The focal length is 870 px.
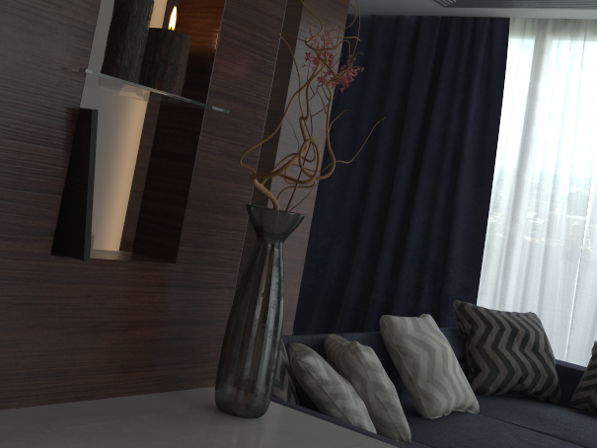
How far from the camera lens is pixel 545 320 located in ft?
18.3

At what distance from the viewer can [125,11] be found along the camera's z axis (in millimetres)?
1366

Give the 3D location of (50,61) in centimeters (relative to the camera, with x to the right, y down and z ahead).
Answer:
(-35, -23, 120)

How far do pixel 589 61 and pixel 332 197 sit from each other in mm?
2009

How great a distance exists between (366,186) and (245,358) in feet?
4.86

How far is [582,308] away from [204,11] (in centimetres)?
449

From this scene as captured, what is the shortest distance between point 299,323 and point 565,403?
219cm

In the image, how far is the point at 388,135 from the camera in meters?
6.18

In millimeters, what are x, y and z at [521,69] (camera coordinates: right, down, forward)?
(1480, -1025, 5777)

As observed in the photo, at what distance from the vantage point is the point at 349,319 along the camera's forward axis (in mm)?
6253

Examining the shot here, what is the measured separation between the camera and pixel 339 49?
5068 mm

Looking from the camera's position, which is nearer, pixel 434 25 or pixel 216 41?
pixel 216 41

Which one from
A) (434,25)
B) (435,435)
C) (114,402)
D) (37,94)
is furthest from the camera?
(434,25)

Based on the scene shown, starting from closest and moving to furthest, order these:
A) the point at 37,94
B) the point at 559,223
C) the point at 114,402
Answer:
1. the point at 37,94
2. the point at 114,402
3. the point at 559,223

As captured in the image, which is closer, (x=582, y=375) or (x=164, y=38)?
(x=164, y=38)

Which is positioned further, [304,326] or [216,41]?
[304,326]

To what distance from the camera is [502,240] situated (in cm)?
581

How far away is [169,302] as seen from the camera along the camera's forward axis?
1499mm

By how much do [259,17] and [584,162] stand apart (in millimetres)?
4365

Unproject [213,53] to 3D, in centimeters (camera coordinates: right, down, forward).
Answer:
(-15, -29, 149)

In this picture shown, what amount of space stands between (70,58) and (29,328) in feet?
1.28

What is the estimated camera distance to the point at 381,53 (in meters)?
6.27

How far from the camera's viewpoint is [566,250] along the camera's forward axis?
218 inches
